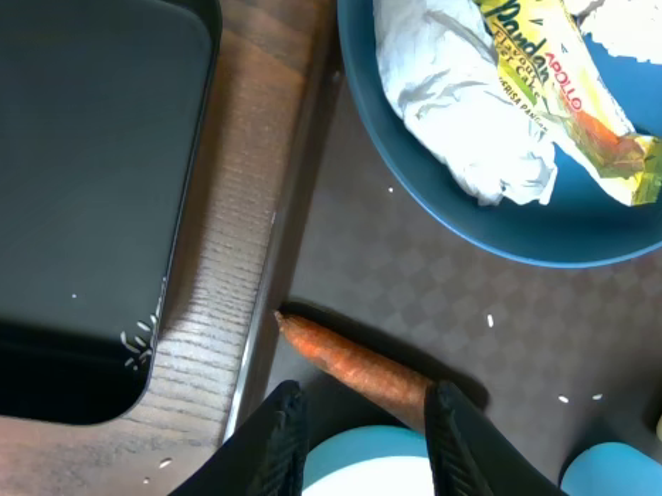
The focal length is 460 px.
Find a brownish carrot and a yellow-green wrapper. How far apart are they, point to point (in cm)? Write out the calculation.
Brownish carrot: pixel (373, 374), depth: about 22.0 cm
Yellow-green wrapper: pixel (549, 72), depth: about 21.1 cm
Difference in the image plane: about 16.3 cm
Depth difference = 22.0 - 21.1 = 0.9 cm
Distance = sqrt(difference in the image plane^2 + depth difference^2) = sqrt(16.3^2 + 0.9^2) = 16.3 cm
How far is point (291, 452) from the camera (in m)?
0.082
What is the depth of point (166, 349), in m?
0.225
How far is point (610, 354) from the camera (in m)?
0.261
